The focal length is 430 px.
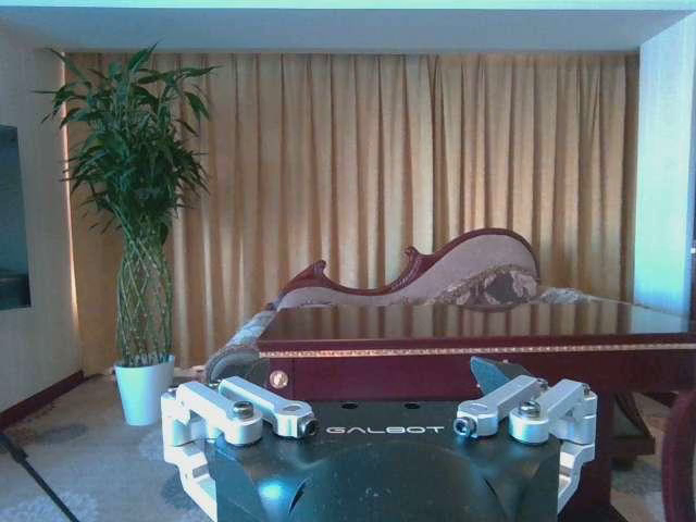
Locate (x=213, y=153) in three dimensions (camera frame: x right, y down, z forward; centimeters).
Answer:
(-98.3, -81.0, 309.3)

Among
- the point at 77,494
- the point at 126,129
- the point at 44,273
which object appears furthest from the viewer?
the point at 44,273

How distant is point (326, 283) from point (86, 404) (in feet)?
5.705

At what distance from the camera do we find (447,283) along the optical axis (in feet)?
8.473

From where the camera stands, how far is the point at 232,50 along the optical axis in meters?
2.969

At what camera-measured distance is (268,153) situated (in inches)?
122.49

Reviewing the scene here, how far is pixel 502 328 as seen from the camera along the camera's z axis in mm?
1126

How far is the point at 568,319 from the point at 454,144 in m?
2.214

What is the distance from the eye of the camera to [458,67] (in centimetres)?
315.0

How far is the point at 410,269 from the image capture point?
2684mm

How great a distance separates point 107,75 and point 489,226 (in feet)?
9.697

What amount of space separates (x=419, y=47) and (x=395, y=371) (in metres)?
2.594

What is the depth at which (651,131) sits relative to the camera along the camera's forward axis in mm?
2693

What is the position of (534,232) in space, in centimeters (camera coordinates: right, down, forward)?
(140.4, -25.7, 324.9)

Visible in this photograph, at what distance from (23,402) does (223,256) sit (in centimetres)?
149.4

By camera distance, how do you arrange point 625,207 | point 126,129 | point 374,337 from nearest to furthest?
point 374,337, point 126,129, point 625,207

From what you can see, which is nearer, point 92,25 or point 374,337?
point 374,337

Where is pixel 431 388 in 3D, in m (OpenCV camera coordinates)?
(0.203, 0.307, 1.069)

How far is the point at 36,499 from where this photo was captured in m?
1.785

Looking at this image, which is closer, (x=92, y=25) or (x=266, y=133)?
(x=92, y=25)

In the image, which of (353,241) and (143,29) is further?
(353,241)

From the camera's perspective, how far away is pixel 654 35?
2.670 m

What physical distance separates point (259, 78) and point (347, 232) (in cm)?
127.0
